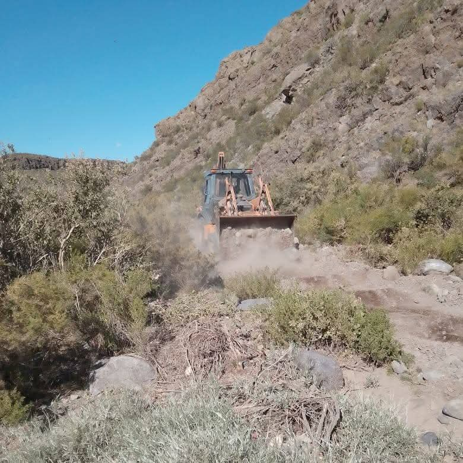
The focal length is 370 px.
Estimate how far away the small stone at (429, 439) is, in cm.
305.6
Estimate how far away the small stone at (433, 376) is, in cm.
408.6
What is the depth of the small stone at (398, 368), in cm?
425.4
